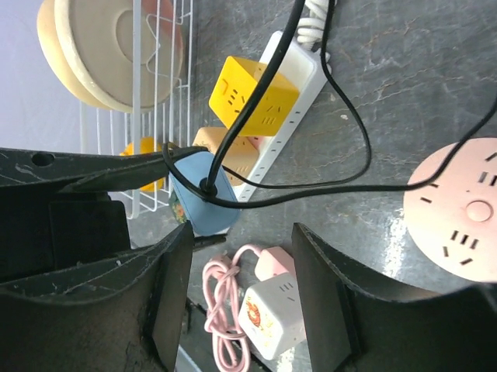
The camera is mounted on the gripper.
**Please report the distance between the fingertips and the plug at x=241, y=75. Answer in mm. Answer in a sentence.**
The gap from the gripper tips to the plug at x=241, y=75 is around 187 millimetres.

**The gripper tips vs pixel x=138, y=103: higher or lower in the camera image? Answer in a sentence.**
The gripper tips are lower in the camera image.

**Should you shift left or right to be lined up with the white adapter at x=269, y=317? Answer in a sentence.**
With respect to the fingers, the white adapter at x=269, y=317 is located on the right.

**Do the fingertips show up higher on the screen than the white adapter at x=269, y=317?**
Yes.

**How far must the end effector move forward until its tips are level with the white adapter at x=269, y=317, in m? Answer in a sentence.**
Counting only the direction the gripper points, the white adapter at x=269, y=317 is ahead of the jaw tips by 0.009 metres.

